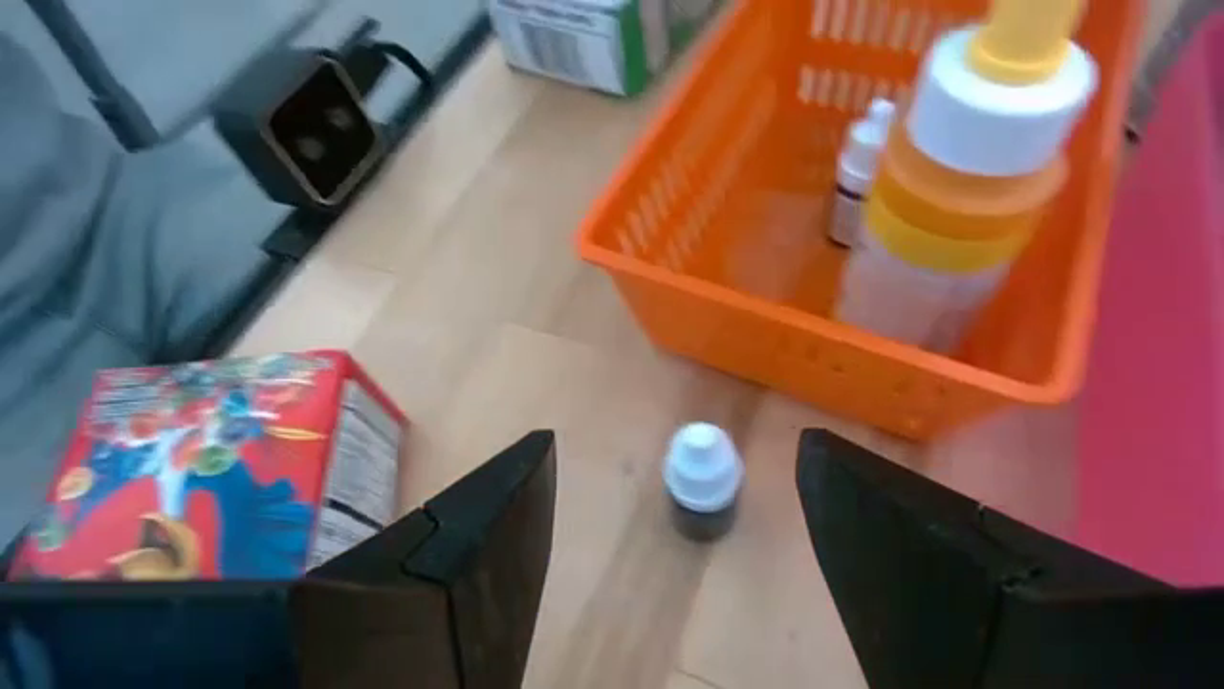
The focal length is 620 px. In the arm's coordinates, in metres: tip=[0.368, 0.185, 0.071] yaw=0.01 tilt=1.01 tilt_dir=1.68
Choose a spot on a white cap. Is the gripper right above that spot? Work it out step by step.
White cap: at (699, 477)
Going straight down, the gripper lands at: (693, 572)
Offset right in the picture: about 0.004 m
Offset up in the picture: about 0.008 m
Picture right, in the arm's axes = (cos(yaw), sin(yaw)) = (cos(0.01), sin(0.01)) = (1.000, 0.010)
Picture up, in the arm's axes = (-sin(yaw), cos(yaw)) = (-0.010, 1.000)
Move = offset right * picture right + offset up * picture up = 0.004 * (1.000, 0.010) + 0.008 * (-0.010, 1.000) = (0.004, 0.008) m
Goal = tip + move = (0.368, 0.185) + (0.004, 0.008) = (0.372, 0.193) m
Length of the move = sqrt(0.004^2 + 0.008^2) = 0.009 m
Lined up (within 0.02 m)? 0.009 < 0.02, so yes
